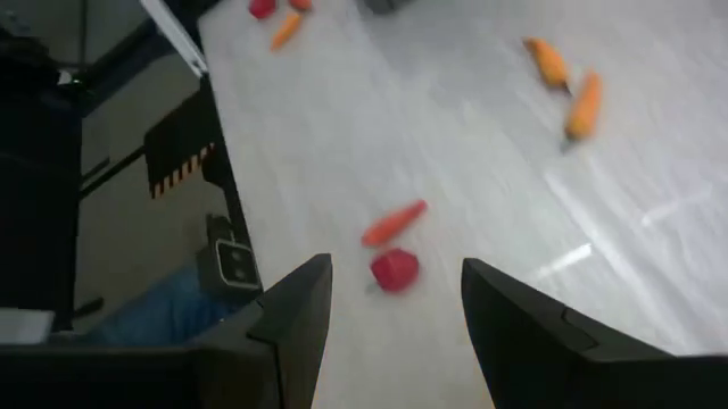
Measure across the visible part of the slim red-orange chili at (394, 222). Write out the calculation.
Physical span ≈ 5.9 cm
Opposite edges: (364, 244), (424, 201)
Apparent span = √((424 - 364)² + (244 - 201)²) = 74 px
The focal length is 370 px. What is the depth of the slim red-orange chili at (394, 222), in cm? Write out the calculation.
Depth = focal length · physical span / apparent span = 370 · 5.9 / 74 = 29.5 cm
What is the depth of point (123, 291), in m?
1.681
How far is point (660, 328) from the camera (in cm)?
21.4
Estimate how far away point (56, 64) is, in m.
0.566
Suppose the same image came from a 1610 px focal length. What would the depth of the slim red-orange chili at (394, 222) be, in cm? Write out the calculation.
Depth = focal length · physical span / apparent span = 1610 · 5.9 / 74 = 128.4 cm
